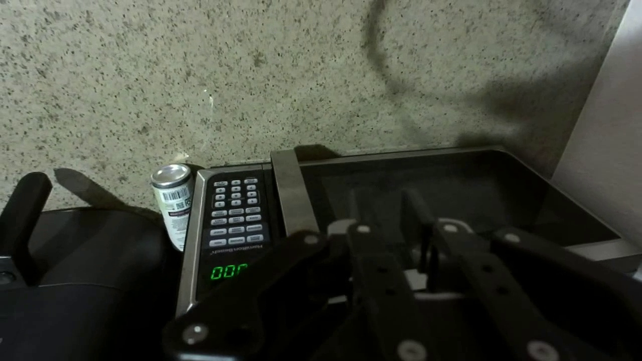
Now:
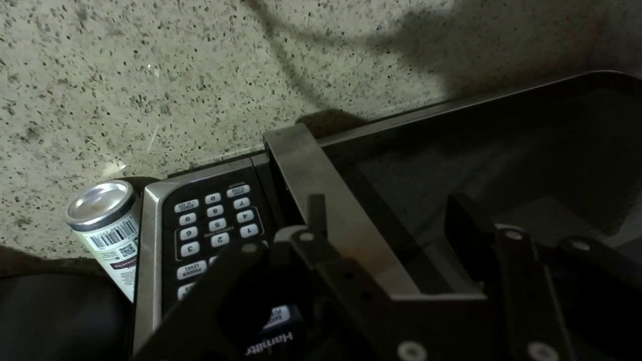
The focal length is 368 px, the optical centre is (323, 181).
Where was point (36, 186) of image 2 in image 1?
[136, 159]
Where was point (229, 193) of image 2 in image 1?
[245, 181]
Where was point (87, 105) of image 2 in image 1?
[177, 119]
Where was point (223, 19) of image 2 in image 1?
[261, 85]
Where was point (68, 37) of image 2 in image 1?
[178, 83]
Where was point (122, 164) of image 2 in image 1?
[186, 155]
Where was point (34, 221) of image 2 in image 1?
[129, 179]
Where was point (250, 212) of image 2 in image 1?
[254, 192]
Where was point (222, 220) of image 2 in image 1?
[239, 194]
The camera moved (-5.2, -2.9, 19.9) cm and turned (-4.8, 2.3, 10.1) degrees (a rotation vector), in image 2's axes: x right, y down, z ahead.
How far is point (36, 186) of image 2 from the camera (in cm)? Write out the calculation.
Match in image 1: (136, 159)
Lens distortion: small
With the camera's turn undone = (136, 159) rotated by (4.8, -2.3, -10.1) degrees = (112, 163)
Disparity in x = 112 - 36 = 76 px
Pixels from centre = 112 - 323 = -211 px
Depth = (focal length · move right - pixels from centre · move ahead) / disparity = (368 · (-5.2) - (-211) · 19.9) / 76 = (-1913.6 - (-4198.9)) / 76 = 2285.3 / 76 = 30.1 cm
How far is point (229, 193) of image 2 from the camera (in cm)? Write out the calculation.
Match in image 1: (245, 181)
Lens distortion: small
With the camera's turn undone = (245, 181) rotated by (4.8, -2.3, -10.1) degrees = (228, 165)
Disparity in y = 165 - 193 = -28 px
Pixels from centre = 165 - 181 = -16 px
Depth = (focal length · move down - pixels from centre · move ahead) / disparity = (368 · (-2.9) - (-16) · 19.9) / (-28) = (-1067.2 - (-318.4)) / (-28) = -748.8 / (-28) = 26.7 cm
